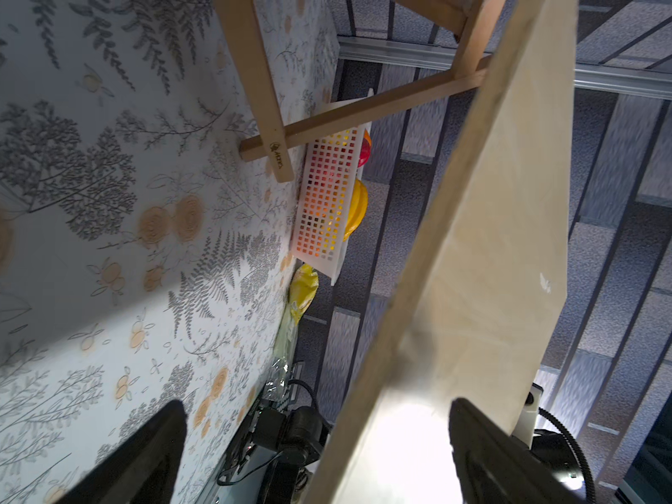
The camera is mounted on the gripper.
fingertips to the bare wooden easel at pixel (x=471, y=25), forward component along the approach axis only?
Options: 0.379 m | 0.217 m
0.217 m
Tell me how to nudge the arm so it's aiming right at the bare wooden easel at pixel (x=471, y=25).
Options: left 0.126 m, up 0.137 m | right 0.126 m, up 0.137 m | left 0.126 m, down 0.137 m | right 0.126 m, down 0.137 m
right 0.126 m, up 0.137 m
